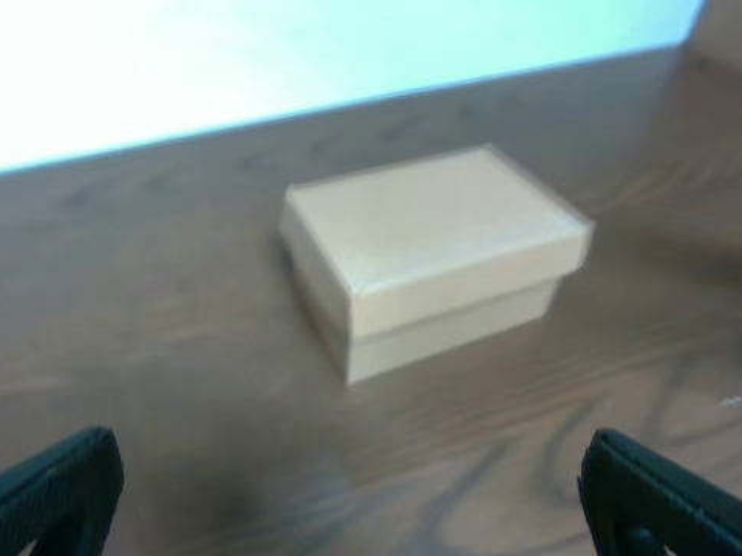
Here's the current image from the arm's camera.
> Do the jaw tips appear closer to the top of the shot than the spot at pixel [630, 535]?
Yes.
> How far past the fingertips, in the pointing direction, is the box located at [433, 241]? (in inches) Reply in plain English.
The forward offset of the box located at [433, 241] from the gripper's fingertips along the tool axis is 10.3 inches.
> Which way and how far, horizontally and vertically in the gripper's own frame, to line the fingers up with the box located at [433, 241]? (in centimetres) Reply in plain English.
In the gripper frame, pointing the fingers straight at the box located at [433, 241] calls for a shift of 6.2 centimetres to the right and 6.1 centimetres down.
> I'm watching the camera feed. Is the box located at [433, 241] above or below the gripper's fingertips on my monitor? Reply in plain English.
In the picture, the box located at [433, 241] is above the gripper's fingertips.
